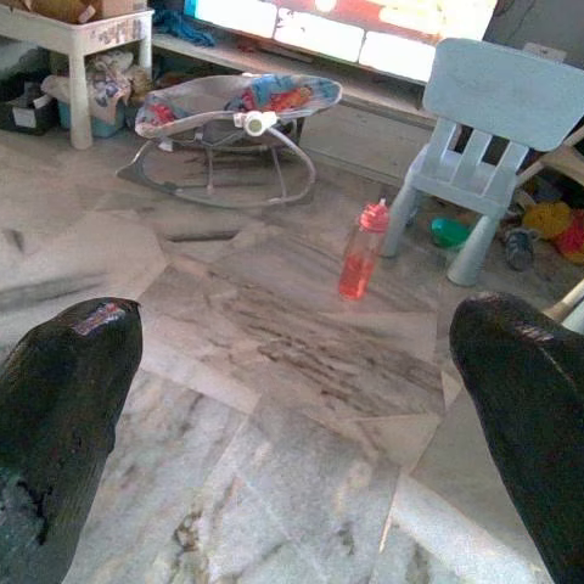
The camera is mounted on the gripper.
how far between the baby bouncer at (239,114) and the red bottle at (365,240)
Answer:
approx. 0.55 m
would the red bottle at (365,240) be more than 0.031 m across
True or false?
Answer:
true
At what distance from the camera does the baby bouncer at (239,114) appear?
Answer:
approx. 1.44 m
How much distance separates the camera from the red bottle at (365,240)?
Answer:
approx. 1.23 m
